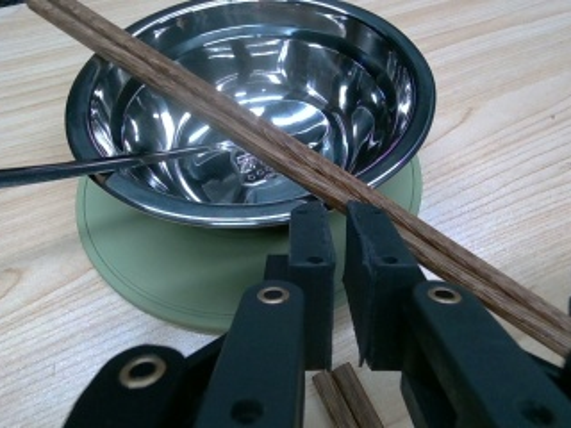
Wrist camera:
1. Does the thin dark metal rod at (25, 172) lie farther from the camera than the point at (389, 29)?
No.
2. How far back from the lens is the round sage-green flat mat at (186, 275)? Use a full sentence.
Seen from the camera, the round sage-green flat mat at (186, 275) lies at a depth of 15.5 centimeters.
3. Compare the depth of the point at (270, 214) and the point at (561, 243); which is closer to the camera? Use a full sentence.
Of the point at (561, 243) and the point at (270, 214), the one nearer the lens is the point at (270, 214).
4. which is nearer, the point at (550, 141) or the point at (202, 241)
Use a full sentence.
Depth-wise, of the point at (550, 141) and the point at (202, 241), the nearer is the point at (202, 241).
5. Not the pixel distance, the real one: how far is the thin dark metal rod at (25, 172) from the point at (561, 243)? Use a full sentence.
The vector from the thin dark metal rod at (25, 172) to the point at (561, 243) has a length of 19.8 centimeters.
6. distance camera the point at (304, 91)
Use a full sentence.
The z-distance from the camera to the point at (304, 91) is 19.6 centimeters.
